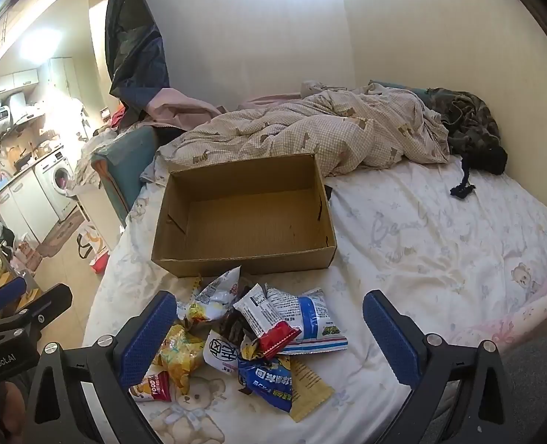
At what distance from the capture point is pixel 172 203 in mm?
405

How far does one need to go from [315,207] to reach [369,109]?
46.2cm

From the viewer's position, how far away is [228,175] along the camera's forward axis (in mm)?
426

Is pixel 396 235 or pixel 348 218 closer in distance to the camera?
pixel 396 235

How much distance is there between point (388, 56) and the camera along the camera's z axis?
1.091 m

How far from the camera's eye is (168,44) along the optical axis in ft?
4.045

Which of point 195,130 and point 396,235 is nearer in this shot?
point 396,235

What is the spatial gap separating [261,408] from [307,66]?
1988mm

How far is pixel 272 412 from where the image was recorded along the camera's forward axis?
196mm

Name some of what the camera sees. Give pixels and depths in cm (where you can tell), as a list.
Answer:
- bedsheet [426, 240]: 35.4 cm
- rumpled checked duvet [315, 129]: 59.4 cm
- red-ended packet [267, 323]: 22.8 cm
- open cardboard box [241, 257]

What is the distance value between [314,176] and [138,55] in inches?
46.77

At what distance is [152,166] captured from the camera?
0.834 meters

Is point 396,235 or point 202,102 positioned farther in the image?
point 202,102

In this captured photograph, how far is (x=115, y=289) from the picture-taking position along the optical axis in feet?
1.243

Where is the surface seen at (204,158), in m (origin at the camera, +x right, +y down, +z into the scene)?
(-0.251, -0.231, 0.778)

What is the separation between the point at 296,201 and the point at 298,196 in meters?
0.013

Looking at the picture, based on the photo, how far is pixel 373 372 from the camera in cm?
21.5

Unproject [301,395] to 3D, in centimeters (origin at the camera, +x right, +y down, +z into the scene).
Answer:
(3.4, 19.9, 20.5)
